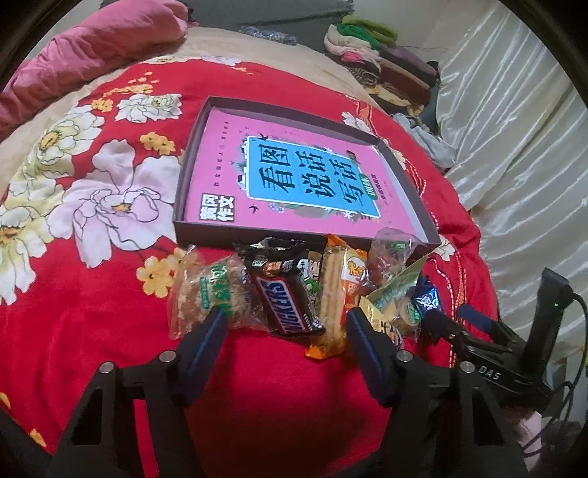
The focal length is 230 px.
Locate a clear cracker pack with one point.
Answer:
[210,294]

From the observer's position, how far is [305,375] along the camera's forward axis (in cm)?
15.1

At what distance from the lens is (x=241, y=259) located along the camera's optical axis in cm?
14.2

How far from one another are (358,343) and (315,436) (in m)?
0.10

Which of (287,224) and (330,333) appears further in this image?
(287,224)

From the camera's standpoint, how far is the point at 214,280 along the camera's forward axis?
0.434ft

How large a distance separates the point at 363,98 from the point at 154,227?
2.716 ft

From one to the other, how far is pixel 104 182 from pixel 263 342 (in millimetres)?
228

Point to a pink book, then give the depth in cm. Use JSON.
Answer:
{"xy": [294, 177], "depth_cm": 25.2}

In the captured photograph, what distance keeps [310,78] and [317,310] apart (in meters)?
0.73

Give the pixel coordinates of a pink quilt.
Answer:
(85, 44)

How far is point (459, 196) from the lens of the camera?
3.778 feet

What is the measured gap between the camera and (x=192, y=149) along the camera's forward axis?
19.8 centimetres

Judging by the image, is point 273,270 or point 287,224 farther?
point 287,224

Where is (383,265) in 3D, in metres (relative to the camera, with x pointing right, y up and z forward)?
(0.083, -0.012, 0.189)

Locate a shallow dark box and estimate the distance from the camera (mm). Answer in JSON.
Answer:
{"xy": [206, 230], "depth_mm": 152}

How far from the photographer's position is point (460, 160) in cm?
111.4

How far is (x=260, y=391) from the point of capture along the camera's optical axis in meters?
0.13

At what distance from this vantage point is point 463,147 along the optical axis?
1.13 meters

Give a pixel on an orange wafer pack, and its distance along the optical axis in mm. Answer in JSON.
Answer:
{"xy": [340, 291], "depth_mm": 160}

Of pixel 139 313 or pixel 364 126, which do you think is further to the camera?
pixel 364 126

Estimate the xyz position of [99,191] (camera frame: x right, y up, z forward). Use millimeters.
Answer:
(-193, 61, 164)
